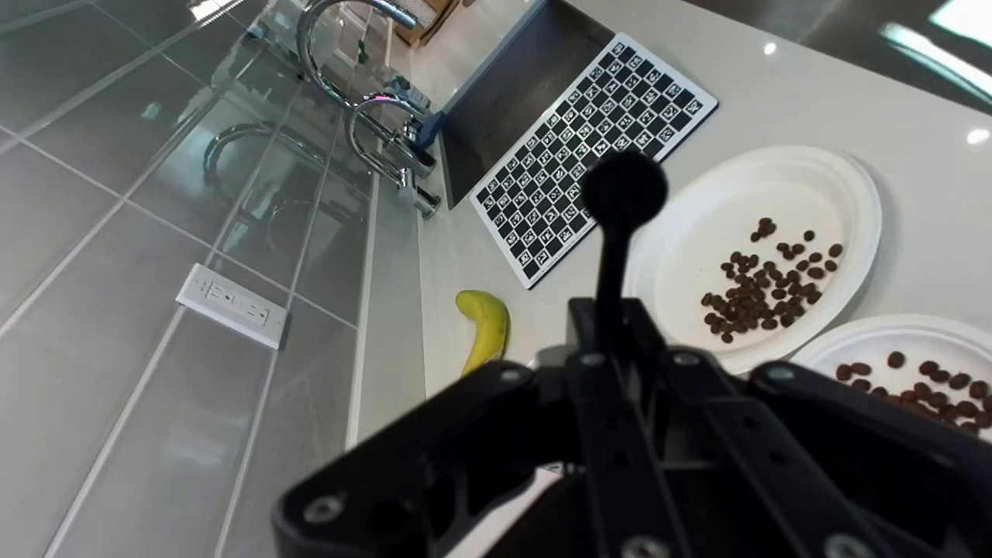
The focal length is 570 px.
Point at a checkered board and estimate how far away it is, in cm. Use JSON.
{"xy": [632, 105], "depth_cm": 67.7}
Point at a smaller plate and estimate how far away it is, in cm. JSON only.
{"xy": [938, 339], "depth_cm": 32.8}
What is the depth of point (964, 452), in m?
0.096
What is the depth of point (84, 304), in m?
0.494
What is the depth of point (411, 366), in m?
0.760
